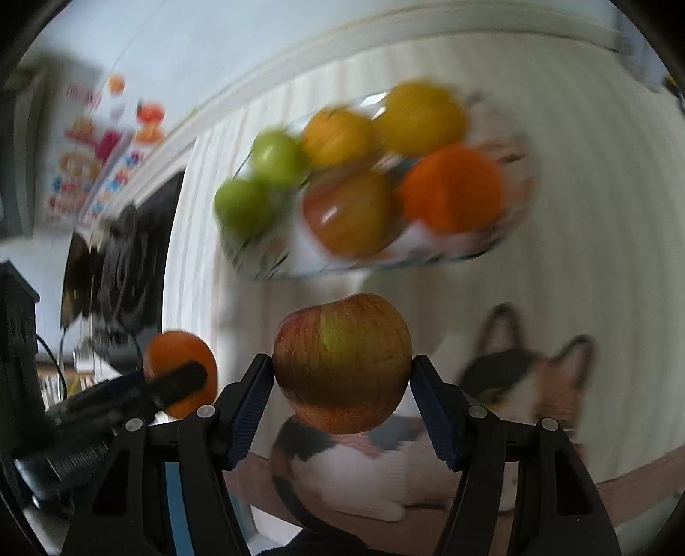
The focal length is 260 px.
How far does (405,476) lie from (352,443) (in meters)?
0.05

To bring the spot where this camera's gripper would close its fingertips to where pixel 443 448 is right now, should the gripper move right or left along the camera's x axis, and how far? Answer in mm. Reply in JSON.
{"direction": "right", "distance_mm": 30}

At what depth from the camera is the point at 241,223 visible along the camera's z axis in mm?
199

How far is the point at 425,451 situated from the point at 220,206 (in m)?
0.25

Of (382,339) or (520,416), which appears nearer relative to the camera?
(382,339)

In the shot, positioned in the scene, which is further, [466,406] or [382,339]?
[382,339]

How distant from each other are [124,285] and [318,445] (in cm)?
40.2

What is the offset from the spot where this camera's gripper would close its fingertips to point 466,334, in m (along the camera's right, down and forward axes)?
(0.081, -0.008, 0.030)

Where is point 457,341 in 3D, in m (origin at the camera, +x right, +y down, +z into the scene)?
(0.077, 0.033, 0.161)

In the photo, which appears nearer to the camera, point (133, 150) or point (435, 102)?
point (435, 102)

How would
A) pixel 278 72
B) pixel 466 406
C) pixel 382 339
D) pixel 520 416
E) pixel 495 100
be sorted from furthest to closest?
1. pixel 278 72
2. pixel 495 100
3. pixel 520 416
4. pixel 382 339
5. pixel 466 406

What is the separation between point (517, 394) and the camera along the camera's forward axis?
0.14m

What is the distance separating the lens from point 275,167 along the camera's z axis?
18.6cm

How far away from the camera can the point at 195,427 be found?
6.1cm

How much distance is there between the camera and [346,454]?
18.3 centimetres

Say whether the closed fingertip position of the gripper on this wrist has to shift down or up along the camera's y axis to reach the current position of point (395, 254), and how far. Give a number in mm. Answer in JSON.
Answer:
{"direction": "up", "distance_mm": 60}

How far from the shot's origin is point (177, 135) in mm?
353

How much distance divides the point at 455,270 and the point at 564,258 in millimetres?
83

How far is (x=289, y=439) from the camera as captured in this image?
0.21 m

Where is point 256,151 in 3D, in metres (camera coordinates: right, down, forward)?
(-0.067, -0.111, 0.182)

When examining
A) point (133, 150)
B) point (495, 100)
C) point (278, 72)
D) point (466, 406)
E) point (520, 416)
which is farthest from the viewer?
point (133, 150)

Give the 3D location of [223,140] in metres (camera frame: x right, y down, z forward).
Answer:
(-0.178, -0.227, 0.325)

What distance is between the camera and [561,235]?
0.437 ft

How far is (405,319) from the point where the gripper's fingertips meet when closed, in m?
0.07

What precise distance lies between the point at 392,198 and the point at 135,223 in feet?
1.41

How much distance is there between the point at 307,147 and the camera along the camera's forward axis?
0.587ft

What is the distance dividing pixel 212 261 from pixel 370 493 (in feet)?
0.95
